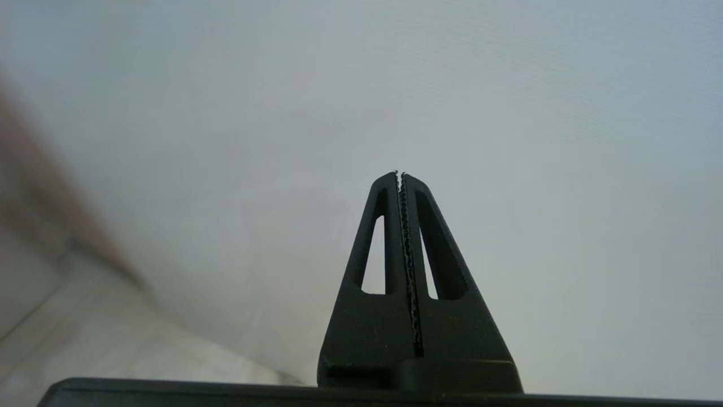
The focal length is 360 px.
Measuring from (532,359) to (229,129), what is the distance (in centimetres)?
34.6

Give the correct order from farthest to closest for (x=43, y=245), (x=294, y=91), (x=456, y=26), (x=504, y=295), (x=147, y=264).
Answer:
(x=43, y=245) > (x=147, y=264) > (x=504, y=295) > (x=294, y=91) > (x=456, y=26)

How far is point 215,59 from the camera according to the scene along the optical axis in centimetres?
23.1

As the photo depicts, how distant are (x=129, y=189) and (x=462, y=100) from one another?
0.409m

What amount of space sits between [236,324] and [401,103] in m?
0.561

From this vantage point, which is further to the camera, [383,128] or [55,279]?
[55,279]

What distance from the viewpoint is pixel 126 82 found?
28.2 centimetres

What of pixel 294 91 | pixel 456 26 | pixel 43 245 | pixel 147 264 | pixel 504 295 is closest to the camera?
pixel 456 26

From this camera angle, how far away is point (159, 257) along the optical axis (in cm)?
56.4

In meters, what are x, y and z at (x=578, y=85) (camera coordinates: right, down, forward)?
(0.118, -0.066, 0.199)

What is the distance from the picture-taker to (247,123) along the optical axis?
27.4cm

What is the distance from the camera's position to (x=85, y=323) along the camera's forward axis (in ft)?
2.766

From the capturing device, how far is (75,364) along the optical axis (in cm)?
80.1

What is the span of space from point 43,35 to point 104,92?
5.6 cm

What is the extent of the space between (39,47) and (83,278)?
791 mm

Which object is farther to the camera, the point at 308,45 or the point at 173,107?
the point at 173,107

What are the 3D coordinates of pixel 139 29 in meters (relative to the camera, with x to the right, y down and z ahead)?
(-0.146, -0.115, 0.235)

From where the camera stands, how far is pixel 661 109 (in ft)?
0.634

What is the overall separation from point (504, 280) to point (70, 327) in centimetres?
98.4

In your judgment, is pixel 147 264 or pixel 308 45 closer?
pixel 308 45

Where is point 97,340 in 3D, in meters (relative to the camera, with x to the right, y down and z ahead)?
(-0.612, 0.311, 0.828)

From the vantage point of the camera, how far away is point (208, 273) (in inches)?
20.31

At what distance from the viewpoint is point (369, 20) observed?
20.6cm
